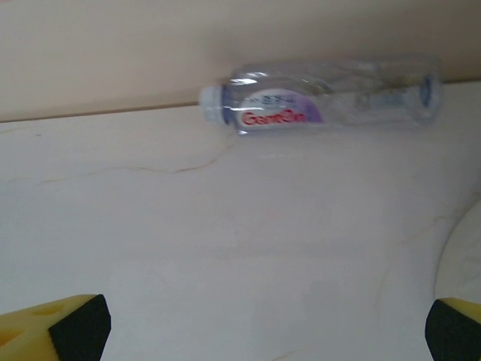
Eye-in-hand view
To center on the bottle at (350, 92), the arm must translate right.
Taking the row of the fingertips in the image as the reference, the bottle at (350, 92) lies above it.
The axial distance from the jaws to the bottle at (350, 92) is 17.4 cm.
